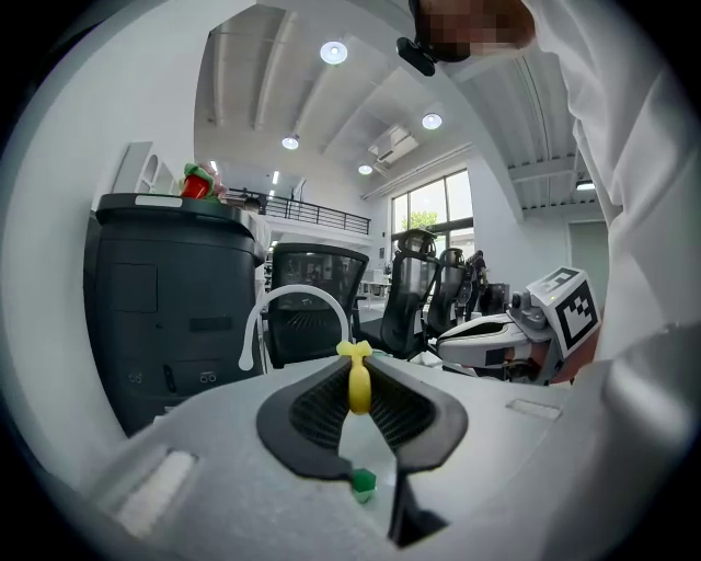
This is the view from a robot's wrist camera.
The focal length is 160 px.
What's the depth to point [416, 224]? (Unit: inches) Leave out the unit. 212.4
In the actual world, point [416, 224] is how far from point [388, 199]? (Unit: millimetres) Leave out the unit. 1555
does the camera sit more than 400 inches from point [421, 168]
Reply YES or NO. NO
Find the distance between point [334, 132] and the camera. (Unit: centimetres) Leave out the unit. 403.5
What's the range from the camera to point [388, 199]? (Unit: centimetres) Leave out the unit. 601.7
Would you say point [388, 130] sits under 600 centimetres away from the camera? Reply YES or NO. YES
